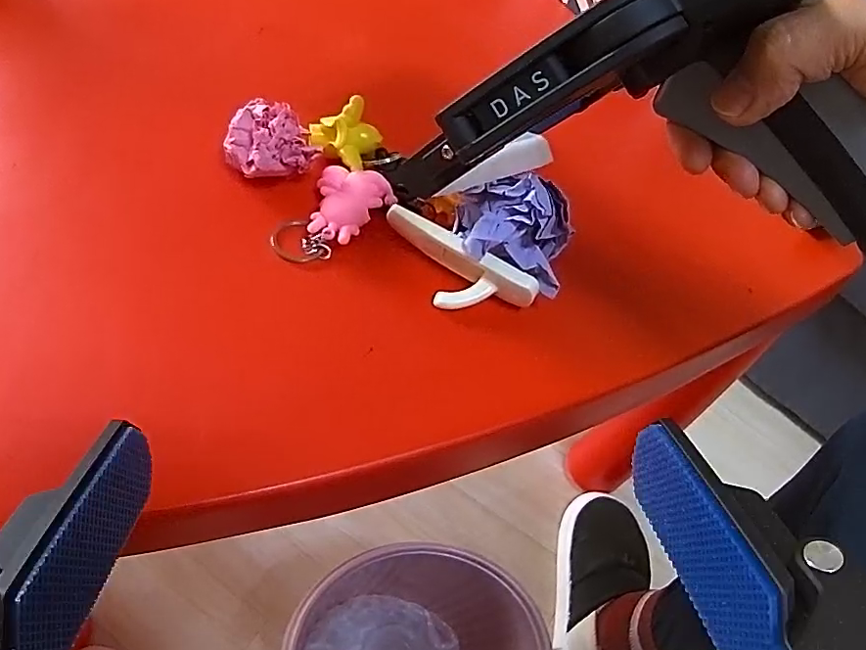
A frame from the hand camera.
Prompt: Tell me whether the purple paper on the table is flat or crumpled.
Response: crumpled

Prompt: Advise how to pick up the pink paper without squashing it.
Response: Grip it gently from both sides

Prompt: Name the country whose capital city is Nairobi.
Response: Nairobi is the capital of Kenya.

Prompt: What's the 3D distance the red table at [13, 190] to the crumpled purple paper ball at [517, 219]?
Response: 23.1 cm

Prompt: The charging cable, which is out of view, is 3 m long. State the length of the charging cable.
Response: 3 m

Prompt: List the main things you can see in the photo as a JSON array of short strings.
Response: ["red table", "crumpled pink paper", "crumpled purple paper", "pink keychain figure", "yellow figure", "white hook", "black hand-held tool", "hand", "bin", "shoe"]

